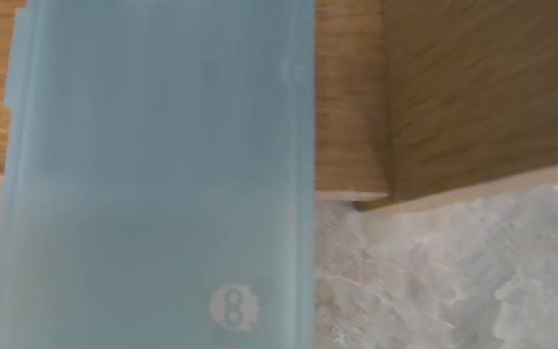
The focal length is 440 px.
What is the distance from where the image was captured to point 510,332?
0.550 ft

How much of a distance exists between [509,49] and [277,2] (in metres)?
0.06

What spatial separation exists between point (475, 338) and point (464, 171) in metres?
0.07

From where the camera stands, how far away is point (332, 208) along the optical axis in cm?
15.8

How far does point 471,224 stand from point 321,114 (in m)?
0.07

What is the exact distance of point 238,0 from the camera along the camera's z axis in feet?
0.41

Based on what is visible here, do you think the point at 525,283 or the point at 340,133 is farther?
the point at 525,283

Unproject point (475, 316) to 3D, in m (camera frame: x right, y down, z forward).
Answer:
(0.057, 0.041, 0.165)

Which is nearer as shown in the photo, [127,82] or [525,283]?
[127,82]

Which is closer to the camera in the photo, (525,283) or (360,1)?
(360,1)

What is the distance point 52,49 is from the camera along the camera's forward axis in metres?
0.11

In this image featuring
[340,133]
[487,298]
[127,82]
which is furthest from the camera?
[487,298]

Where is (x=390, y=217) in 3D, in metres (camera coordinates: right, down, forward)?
(0.033, 0.013, 0.163)

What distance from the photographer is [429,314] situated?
161 mm

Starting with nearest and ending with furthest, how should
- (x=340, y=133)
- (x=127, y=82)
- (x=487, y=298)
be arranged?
(x=127, y=82), (x=340, y=133), (x=487, y=298)

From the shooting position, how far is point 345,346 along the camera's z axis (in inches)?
5.97

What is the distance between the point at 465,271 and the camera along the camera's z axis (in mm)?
167

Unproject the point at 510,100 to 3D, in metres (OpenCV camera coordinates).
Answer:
(0.041, -0.013, 0.099)

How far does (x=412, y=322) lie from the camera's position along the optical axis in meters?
0.16

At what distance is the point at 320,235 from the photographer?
6.11 inches

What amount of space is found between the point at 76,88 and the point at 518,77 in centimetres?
9.6

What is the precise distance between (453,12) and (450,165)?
0.105ft
